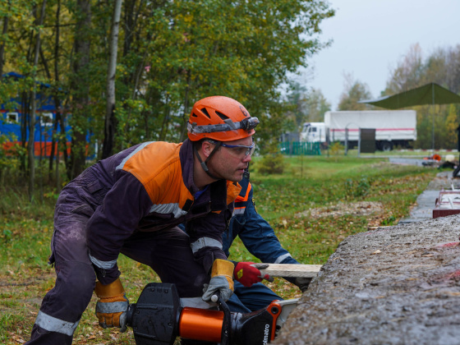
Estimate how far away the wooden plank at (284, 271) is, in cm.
315.4
